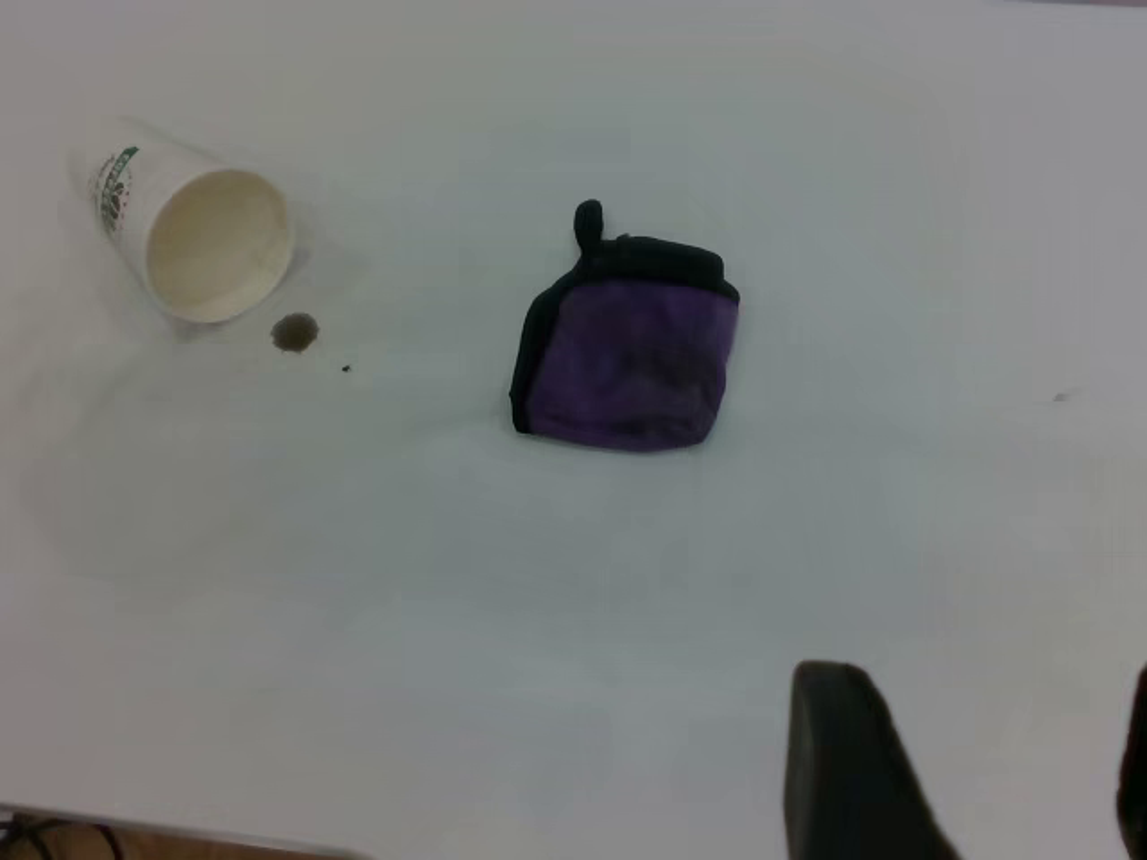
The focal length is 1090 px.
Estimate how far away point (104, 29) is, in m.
0.738
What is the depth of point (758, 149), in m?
0.641
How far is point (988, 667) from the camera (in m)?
0.472
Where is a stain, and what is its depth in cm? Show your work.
Position in the image: (296, 330)
Edges: (278, 348), (311, 315)
Size in the image = √((311 - 278)² + (348 - 315)²) = 47 px
True size ≈ 2.6 cm
Distance from the camera = focal length · true size / size in the image = 1090 · 2.6 / 47 = 60.3 cm
